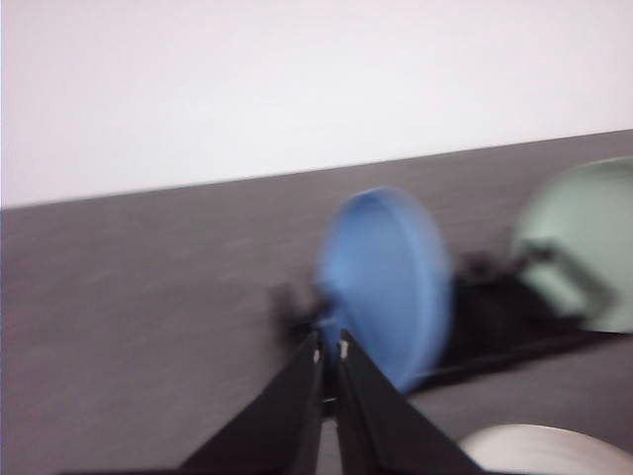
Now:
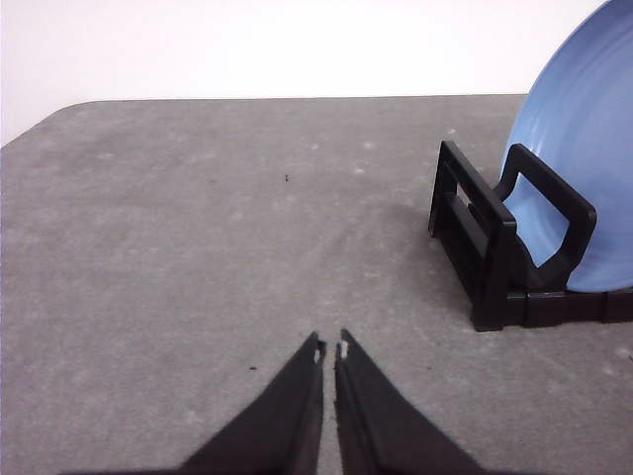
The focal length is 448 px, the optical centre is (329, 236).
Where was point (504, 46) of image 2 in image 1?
[335, 131]
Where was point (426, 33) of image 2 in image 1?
[269, 128]
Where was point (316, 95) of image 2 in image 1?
[183, 183]
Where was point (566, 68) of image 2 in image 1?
[342, 225]
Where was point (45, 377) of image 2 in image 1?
out of view
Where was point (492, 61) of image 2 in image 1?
[327, 143]
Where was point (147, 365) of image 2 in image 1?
out of view
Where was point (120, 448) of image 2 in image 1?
out of view
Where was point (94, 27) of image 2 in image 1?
out of view
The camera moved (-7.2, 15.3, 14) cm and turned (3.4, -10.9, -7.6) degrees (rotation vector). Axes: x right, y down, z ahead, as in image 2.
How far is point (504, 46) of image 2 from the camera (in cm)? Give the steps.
In image 1: (335, 131)
Lens distortion: small
Corrected for the turn = (335, 131) rotated by (-3.4, 10.9, 7.6) degrees = (433, 164)
Parallax in y = 164 - 46 = 118 px
Pixels from centre = 164 - 236 = -72 px
Depth = (focal length * move down - pixels from centre * move ahead) / parallax = (448 * 15.3 - (-72) * 14) / 118 = (6854.4 - (-1008)) / 118 = 7862.4 / 118 = 66.6 cm
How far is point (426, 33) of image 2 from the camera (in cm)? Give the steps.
In image 1: (269, 128)
Lens distortion: small
Corrected for the turn = (269, 128) rotated by (-3.4, 10.9, 7.6) degrees = (367, 155)
Parallax in y = 155 - 33 = 122 px
Pixels from centre = 155 - 236 = -81 px
Depth = (focal length * move down - pixels from centre * move ahead) / parallax = (448 * 15.3 - (-81) * 14) / 122 = (6854.4 - (-1134)) / 122 = 7988.4 / 122 = 65.5 cm
